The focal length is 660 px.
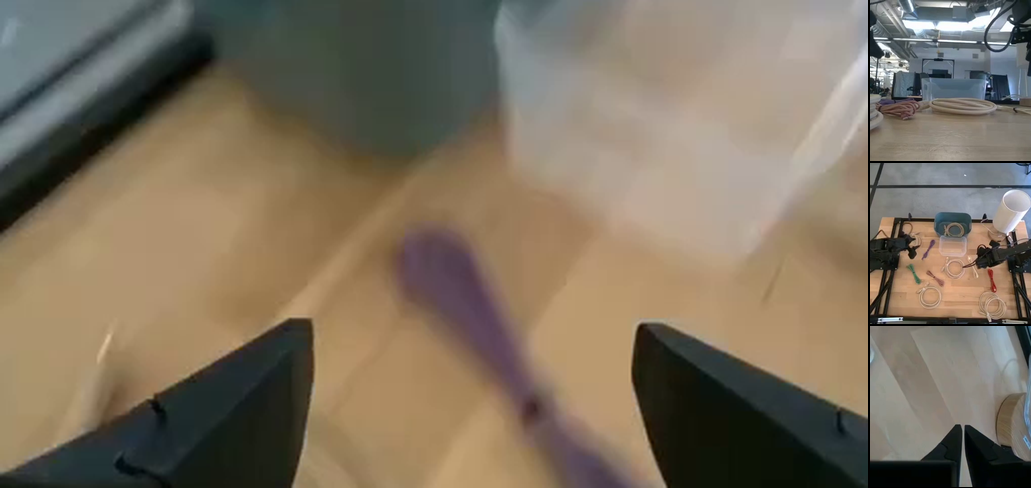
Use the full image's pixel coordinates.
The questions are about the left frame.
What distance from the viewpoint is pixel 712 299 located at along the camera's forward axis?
0.924ft

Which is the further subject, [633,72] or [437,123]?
[633,72]

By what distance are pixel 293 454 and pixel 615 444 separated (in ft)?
0.60

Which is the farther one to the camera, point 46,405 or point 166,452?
point 46,405

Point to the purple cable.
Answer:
[527, 401]

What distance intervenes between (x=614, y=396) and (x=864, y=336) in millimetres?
107

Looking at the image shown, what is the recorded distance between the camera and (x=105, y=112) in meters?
0.35

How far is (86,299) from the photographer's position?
11.32 inches

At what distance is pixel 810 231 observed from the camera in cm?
30.0

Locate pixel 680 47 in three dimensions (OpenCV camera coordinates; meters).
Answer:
(0.138, -0.110, 0.370)

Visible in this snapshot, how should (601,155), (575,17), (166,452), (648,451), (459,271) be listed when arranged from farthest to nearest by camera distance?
(575,17), (601,155), (459,271), (648,451), (166,452)

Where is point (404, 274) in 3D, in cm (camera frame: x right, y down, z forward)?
(-1.4, 1.3, 29.0)

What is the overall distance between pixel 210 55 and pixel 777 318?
1.059ft

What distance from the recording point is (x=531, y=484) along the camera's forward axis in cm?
24.1

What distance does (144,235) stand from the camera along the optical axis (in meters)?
0.31

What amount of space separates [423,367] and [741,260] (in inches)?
5.84

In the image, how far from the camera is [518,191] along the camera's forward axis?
1.037 ft

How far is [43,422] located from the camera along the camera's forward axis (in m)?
0.26
